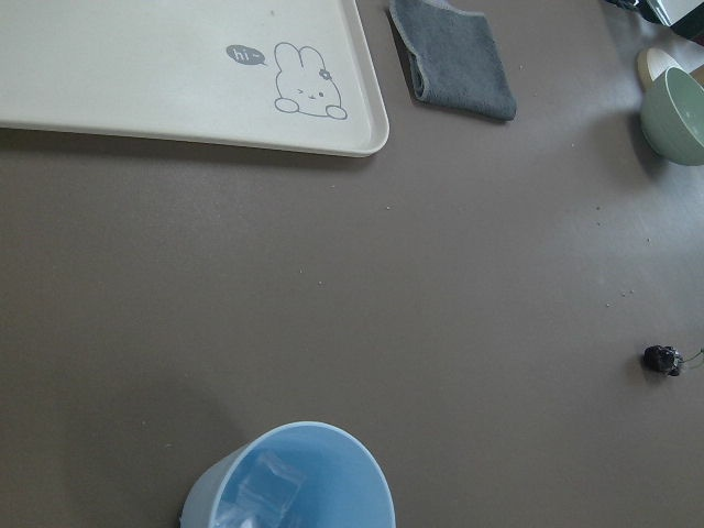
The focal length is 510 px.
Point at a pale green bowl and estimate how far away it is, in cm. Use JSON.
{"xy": [683, 129], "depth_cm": 58.6}
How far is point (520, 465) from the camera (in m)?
0.36
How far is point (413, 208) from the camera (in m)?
0.39
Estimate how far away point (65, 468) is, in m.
0.22
